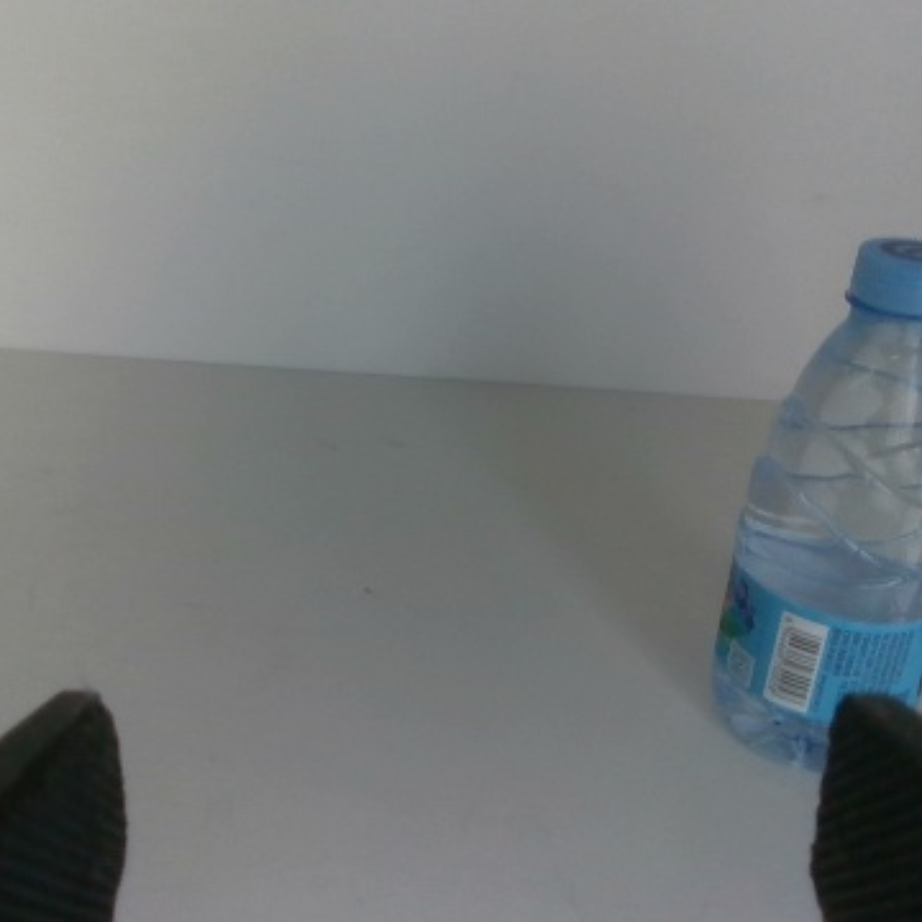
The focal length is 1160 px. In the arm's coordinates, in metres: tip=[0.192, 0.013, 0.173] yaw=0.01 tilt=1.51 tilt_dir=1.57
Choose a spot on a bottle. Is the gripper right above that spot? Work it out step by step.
Bottle: at (854, 528)
Where the gripper would land: below the image
Gap right in the image: about 0.124 m
Gap up in the image: about 0.203 m
Image right, in the arm's axes = (cos(yaw), sin(yaw)) = (cos(0.01), sin(0.01)) = (1.000, 0.010)
Image up, in the arm's axes = (-sin(yaw), cos(yaw)) = (-0.010, 1.000)
Move = gap right * image right + gap up * image up = 0.124 * (1.000, 0.010) + 0.203 * (-0.010, 1.000) = (0.122, 0.204) m
Target = tip + move = (0.192, 0.013) + (0.122, 0.204) = (0.314, 0.217) m
Distance to move = sqrt(0.122^2 + 0.204^2) = 0.238 m
Lined up (within 0.02 m)? 0.238 >= 0.02, so no
